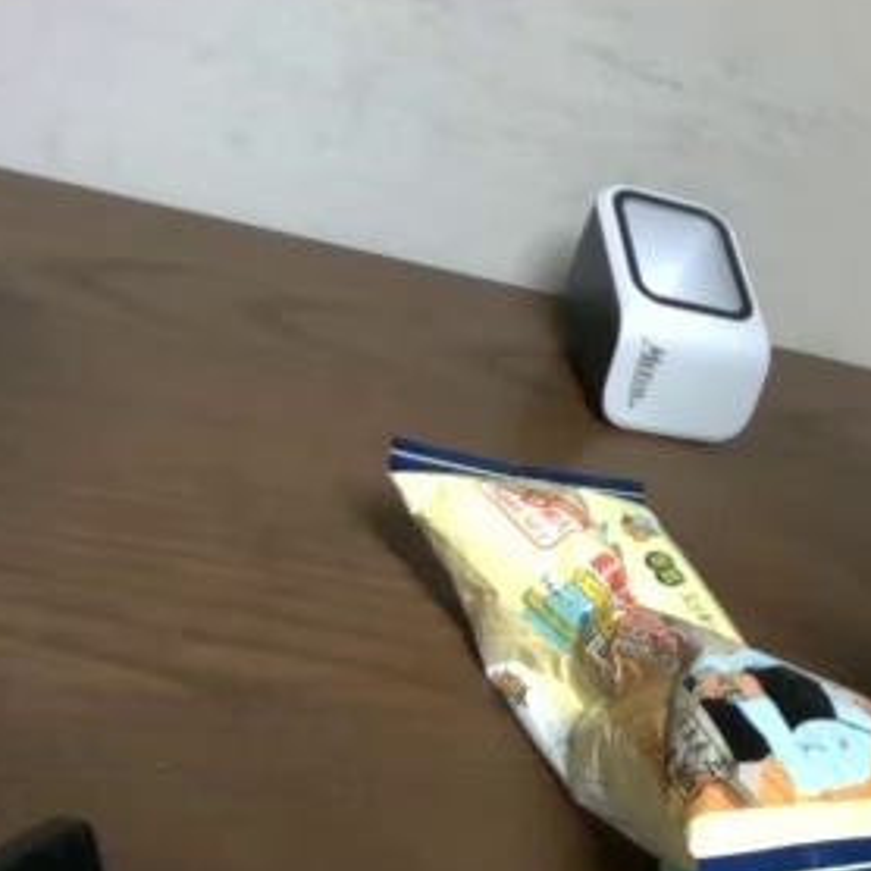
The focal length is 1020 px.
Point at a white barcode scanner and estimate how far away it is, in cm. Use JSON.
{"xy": [668, 346], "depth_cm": 49.0}
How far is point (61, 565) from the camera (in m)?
0.318
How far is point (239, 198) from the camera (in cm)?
54.8
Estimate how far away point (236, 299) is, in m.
0.487
